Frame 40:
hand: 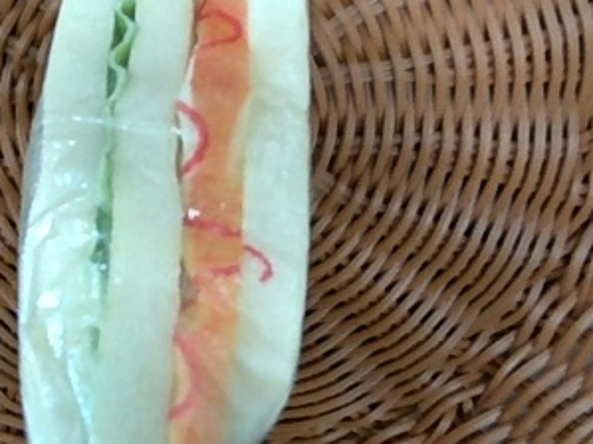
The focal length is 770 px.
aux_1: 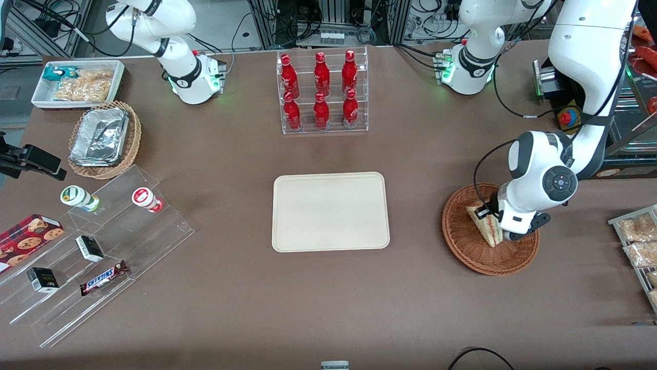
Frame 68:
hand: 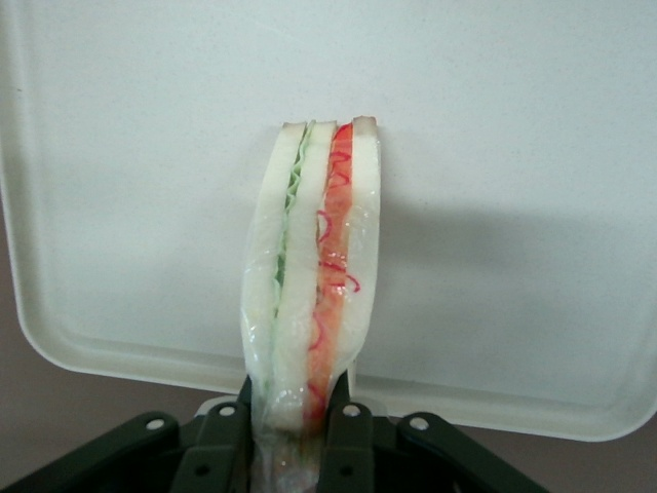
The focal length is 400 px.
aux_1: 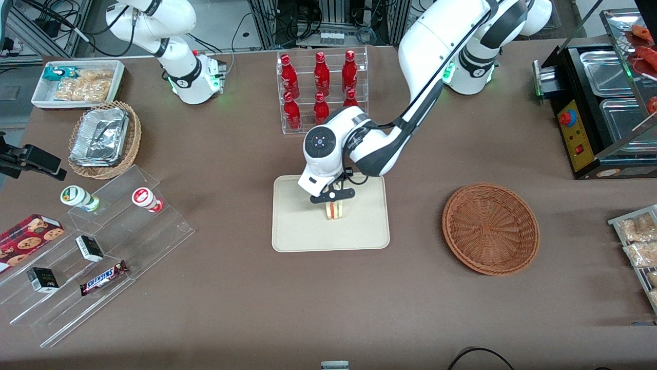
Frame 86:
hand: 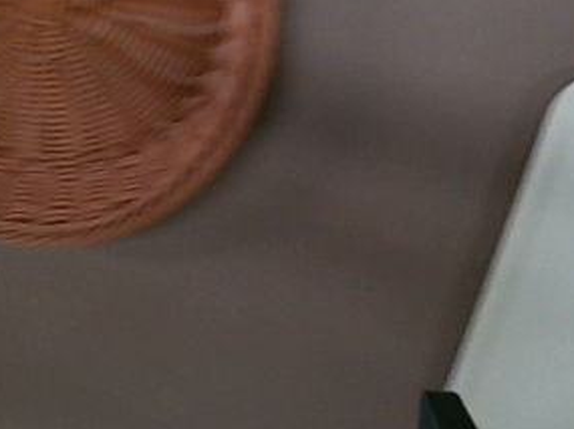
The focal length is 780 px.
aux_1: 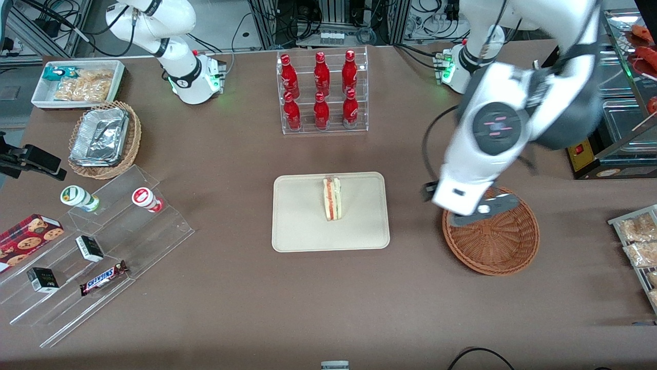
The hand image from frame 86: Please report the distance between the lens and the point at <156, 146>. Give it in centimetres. 47.2 cm
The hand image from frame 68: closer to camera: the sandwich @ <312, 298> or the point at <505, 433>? The sandwich @ <312, 298>
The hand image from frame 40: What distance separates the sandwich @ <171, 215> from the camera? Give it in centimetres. 13.0 cm
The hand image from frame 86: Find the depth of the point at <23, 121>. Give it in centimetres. 48.9 cm
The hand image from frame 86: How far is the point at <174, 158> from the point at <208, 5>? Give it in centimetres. 9.2 cm
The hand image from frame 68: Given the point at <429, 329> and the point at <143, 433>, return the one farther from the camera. The point at <429, 329>
